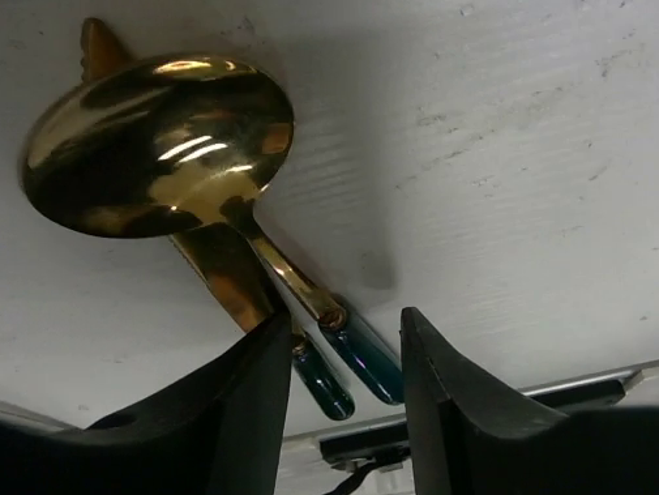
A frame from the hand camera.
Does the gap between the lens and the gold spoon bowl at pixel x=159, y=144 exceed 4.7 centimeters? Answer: yes
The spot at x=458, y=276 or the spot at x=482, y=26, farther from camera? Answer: spot at x=458, y=276
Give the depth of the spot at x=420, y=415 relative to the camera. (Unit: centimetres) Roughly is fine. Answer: 9
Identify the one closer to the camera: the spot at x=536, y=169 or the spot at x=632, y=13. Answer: spot at x=632, y=13
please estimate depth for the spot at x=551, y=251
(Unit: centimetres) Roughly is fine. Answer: 15
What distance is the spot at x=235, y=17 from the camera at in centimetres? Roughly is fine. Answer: 7
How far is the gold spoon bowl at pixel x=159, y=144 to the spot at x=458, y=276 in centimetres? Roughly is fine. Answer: 10
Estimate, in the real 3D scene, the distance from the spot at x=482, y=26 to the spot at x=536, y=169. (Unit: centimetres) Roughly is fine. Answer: 5
